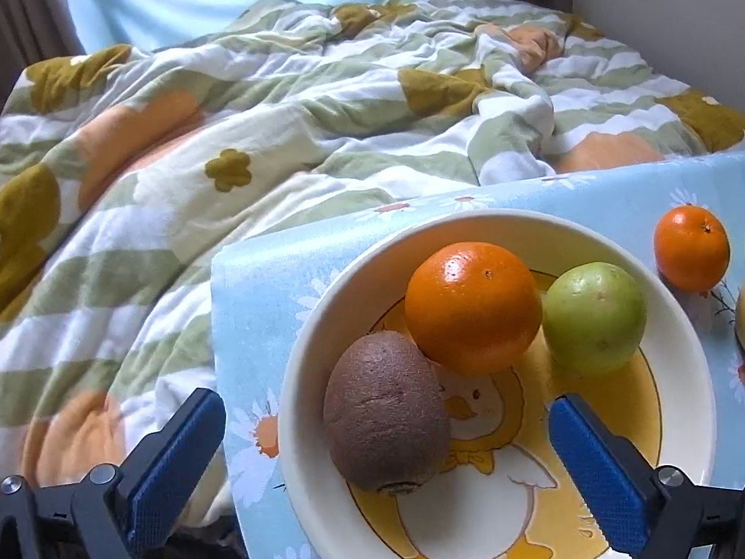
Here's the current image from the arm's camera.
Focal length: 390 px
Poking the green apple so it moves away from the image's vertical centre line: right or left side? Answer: Left
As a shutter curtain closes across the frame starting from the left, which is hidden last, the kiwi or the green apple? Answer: The green apple
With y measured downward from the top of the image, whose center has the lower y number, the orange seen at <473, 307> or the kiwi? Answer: The orange
